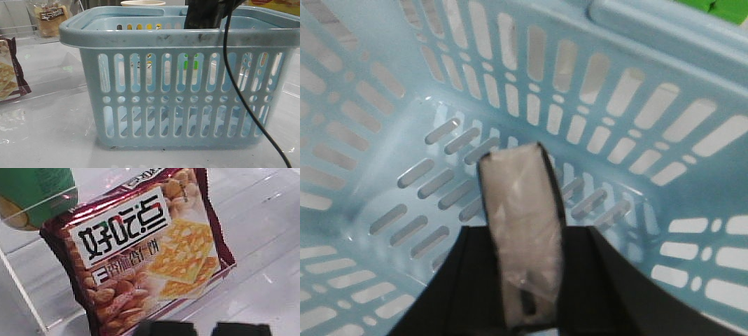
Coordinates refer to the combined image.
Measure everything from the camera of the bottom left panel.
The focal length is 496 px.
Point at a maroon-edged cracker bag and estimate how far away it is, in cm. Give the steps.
Pixel: (147, 249)
Opposite edges: (72, 285), (214, 213)
Apparent span = √((214 - 72)² + (285 - 213)²) = 159 px
Real span ≈ 13.6 cm
Distance = focal length · real span / apparent span = 496 · 13.6 / 159 = 42.4 cm
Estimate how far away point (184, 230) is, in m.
0.417
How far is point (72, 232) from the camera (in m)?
0.362
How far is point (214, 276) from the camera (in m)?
0.456
